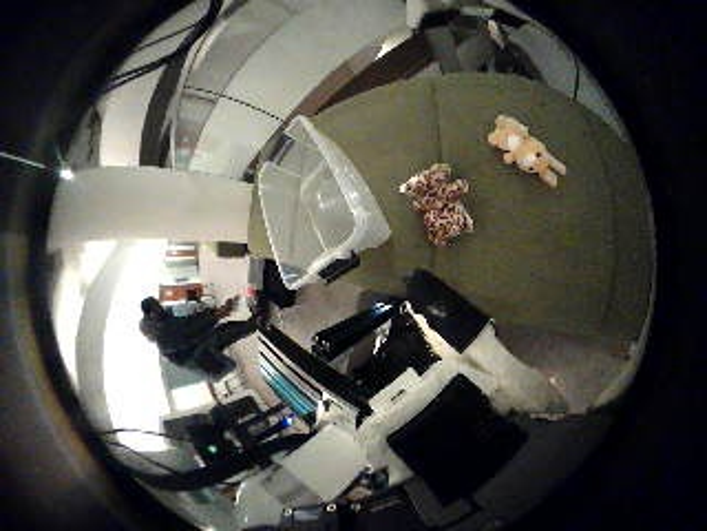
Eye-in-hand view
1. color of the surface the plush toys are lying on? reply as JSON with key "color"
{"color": "green"}
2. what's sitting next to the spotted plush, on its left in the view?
The clear plastic bin is to the left of the spotted plush.
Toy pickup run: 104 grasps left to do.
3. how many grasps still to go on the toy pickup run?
104 grasps
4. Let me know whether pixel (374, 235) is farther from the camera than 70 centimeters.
No
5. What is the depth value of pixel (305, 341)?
143 centimeters
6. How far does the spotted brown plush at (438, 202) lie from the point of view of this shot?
30 centimeters
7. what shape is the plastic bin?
rectangular, open box
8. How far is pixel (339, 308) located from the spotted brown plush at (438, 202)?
103 centimeters
